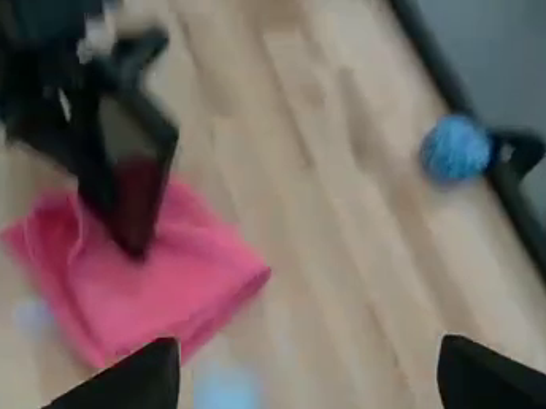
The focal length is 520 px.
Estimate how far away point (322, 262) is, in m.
0.448
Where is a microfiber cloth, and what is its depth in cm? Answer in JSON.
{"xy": [123, 301], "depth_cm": 37.1}
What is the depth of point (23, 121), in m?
0.347
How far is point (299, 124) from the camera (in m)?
0.512
